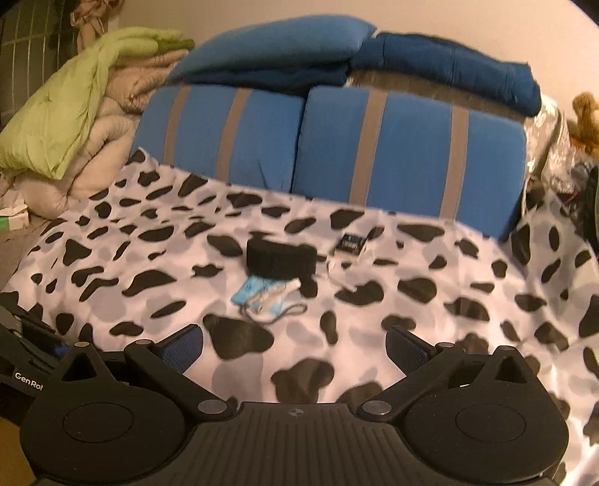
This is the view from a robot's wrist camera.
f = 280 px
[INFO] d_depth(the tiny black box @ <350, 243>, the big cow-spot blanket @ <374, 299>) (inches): 4.7
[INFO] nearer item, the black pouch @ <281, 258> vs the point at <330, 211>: black pouch @ <281, 258>
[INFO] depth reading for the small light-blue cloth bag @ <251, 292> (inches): 16.6
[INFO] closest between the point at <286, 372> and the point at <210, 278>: point at <286, 372>
